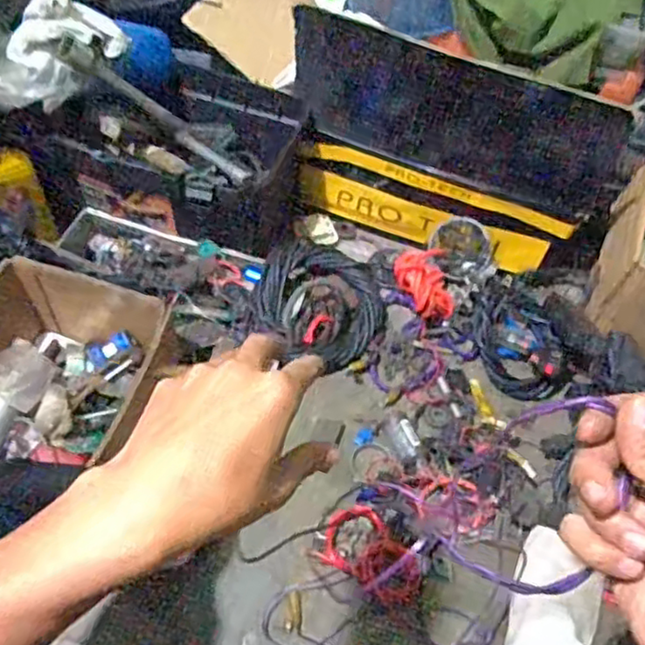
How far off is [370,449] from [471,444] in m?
0.127

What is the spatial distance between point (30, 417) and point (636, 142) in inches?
32.27

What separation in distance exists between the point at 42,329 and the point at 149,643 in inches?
15.29

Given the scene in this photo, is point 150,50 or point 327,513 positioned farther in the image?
point 150,50

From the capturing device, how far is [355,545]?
76.5 centimetres

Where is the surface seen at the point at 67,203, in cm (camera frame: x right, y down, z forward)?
(-35.5, -16.6, 92.6)

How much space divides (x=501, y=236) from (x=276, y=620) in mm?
584

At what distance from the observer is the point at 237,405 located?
1.042 ft

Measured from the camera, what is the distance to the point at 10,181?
85.9cm

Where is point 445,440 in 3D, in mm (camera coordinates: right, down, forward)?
(153, 147, 829)

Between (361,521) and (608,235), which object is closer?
(361,521)

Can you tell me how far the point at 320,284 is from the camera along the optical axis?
3.007 feet

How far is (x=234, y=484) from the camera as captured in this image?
30.6cm

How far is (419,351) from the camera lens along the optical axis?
914 mm

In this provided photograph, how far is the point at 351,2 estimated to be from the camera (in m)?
0.967

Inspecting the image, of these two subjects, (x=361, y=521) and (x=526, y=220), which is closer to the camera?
(x=361, y=521)

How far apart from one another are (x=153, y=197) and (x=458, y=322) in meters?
0.454

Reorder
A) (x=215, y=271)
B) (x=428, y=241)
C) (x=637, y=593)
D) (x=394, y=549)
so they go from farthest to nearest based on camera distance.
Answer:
(x=428, y=241)
(x=215, y=271)
(x=394, y=549)
(x=637, y=593)

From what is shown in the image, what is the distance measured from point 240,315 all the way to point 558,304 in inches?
17.18

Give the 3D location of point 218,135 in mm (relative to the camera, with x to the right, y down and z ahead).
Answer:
(-148, -264, 940)

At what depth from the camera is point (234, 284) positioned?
34.61 inches

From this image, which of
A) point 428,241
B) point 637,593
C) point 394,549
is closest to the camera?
point 637,593

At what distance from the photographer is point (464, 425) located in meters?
0.844
